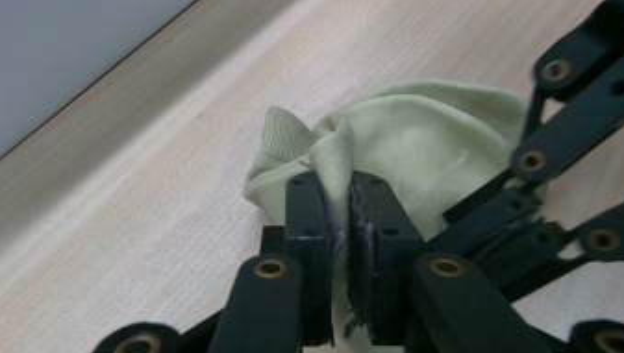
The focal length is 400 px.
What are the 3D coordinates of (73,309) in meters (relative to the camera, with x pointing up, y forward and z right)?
(-0.048, 0.142, -0.086)

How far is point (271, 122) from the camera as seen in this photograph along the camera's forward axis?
0.148 meters

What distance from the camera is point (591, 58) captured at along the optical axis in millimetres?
98

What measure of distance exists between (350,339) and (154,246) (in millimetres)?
88

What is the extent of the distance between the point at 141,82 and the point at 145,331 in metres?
0.137

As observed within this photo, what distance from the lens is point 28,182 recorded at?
0.155m

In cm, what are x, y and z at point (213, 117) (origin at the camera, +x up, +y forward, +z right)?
(2.4, 16.4, -4.0)

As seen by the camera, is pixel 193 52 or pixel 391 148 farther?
pixel 193 52

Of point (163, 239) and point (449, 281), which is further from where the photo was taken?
point (163, 239)

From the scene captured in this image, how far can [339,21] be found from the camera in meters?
0.179

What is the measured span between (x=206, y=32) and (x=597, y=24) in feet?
0.467

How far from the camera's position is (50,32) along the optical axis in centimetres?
13.0

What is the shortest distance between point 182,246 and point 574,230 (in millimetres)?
123

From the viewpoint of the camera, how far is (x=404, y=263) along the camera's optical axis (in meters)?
0.073

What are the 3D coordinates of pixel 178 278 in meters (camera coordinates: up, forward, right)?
(-0.037, 0.145, -0.049)

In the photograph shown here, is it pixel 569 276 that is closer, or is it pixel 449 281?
pixel 449 281

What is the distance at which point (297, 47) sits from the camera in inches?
6.87

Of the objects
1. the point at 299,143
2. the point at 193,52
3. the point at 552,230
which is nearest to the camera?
the point at 552,230

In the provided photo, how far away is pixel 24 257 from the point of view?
0.147 metres

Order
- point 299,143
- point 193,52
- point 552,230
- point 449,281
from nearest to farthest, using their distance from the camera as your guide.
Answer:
point 449,281 → point 552,230 → point 299,143 → point 193,52

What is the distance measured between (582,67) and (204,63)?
0.135 meters

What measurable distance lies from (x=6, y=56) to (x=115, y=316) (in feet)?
0.308

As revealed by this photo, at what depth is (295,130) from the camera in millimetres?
147
